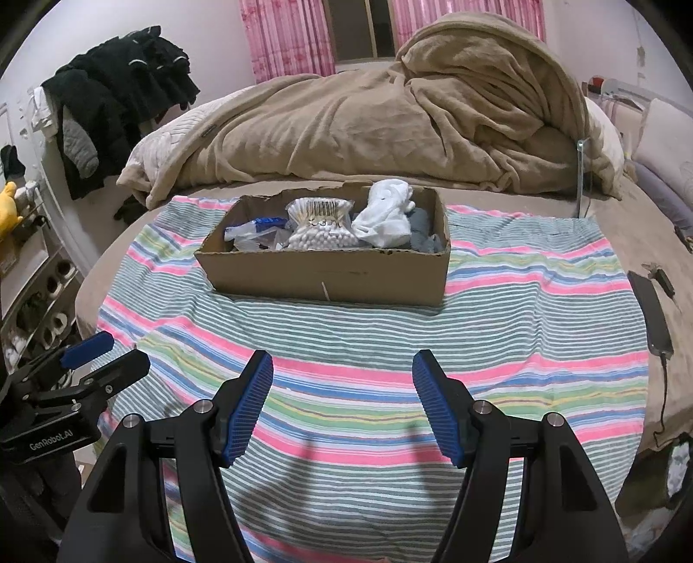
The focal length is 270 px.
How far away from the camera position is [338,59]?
82.55 inches

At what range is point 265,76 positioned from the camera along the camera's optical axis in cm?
219.9

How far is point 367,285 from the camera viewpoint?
0.24 meters

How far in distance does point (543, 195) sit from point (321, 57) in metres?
2.69

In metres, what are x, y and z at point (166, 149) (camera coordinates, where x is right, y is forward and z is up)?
(-0.485, 0.547, 0.370)

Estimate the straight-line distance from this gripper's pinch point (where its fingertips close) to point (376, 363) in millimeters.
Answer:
97

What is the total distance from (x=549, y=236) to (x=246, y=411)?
41.7cm

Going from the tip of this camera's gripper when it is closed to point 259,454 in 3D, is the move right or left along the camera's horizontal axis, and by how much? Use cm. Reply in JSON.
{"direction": "left", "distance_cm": 6.0}

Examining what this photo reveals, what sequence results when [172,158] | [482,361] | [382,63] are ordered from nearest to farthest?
[482,361]
[172,158]
[382,63]

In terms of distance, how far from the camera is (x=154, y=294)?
0.34 m

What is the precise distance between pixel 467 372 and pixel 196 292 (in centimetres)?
30.4

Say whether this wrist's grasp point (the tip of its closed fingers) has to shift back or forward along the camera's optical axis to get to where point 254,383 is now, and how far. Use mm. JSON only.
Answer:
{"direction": "back", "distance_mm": 36}

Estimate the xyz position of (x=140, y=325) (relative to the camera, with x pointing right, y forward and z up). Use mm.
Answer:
(-296, 306, -61)

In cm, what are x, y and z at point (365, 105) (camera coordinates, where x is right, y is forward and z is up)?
(4.6, 45.8, 36.7)

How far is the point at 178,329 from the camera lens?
0.25 meters

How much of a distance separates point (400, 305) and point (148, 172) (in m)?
0.77

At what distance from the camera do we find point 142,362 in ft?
0.42

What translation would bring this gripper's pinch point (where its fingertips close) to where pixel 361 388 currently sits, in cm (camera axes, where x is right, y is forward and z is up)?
(1.4, 7.7, -4.9)

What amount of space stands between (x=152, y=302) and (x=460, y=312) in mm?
414

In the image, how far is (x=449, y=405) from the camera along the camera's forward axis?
7.7 cm

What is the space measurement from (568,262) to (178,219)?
63.9 cm

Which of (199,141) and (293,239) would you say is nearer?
(293,239)

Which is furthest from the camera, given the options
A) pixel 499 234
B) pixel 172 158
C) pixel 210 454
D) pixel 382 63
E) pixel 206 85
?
pixel 382 63

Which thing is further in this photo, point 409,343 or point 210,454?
point 409,343

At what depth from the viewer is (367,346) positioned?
0.23 metres

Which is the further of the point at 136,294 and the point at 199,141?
the point at 199,141

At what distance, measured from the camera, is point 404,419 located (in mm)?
175
